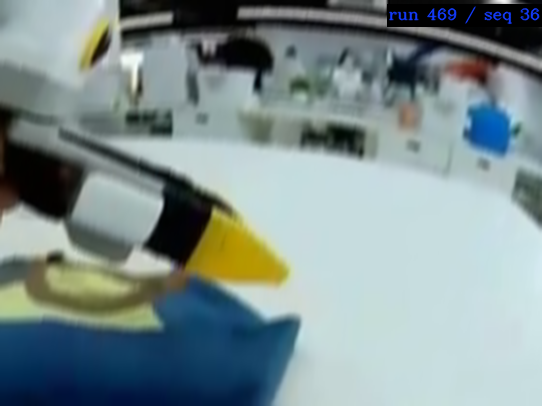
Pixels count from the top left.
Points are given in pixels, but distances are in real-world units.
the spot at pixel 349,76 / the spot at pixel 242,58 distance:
7.6 ft.
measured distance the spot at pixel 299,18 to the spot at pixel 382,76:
5.0 ft.
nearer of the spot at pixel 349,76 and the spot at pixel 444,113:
The spot at pixel 444,113.
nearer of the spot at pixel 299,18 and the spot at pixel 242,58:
The spot at pixel 242,58.
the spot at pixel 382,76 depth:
19.9 ft.
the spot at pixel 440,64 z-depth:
19.3 ft.
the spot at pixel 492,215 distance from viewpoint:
2.1 ft.
